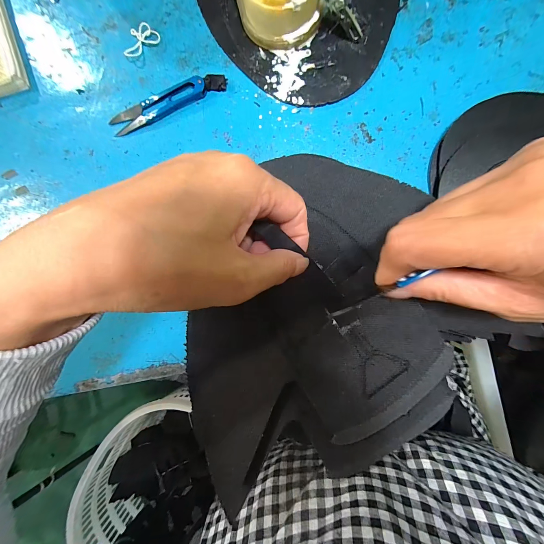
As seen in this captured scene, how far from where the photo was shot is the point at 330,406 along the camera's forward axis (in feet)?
0.47

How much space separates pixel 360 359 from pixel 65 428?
1.46m

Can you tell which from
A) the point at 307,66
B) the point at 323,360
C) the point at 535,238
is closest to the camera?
the point at 535,238

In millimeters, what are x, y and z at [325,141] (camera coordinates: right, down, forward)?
(55, -134, 251)

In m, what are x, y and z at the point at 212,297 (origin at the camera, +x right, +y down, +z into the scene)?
(-0.024, 0.010, 0.098)

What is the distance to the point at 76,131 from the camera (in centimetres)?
26.0

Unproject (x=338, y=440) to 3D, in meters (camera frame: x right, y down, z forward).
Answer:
(0.038, 0.098, 0.142)

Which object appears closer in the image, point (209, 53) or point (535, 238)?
point (535, 238)

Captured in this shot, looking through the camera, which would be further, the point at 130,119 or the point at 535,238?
the point at 130,119

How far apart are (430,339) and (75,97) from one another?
0.39 meters

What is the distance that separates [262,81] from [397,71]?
136 millimetres

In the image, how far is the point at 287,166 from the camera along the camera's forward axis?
0.562ft

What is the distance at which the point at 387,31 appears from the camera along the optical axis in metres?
0.24

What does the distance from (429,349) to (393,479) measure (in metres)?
0.08

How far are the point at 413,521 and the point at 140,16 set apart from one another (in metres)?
0.46

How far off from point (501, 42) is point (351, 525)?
0.41 metres

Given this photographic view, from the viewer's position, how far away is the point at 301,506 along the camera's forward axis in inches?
5.70

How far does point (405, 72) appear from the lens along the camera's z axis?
24.4 centimetres

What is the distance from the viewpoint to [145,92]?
0.836 feet

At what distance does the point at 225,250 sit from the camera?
0.323 feet

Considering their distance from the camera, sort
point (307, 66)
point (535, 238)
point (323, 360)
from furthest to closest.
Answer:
point (307, 66) > point (323, 360) > point (535, 238)

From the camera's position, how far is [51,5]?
0.835 ft
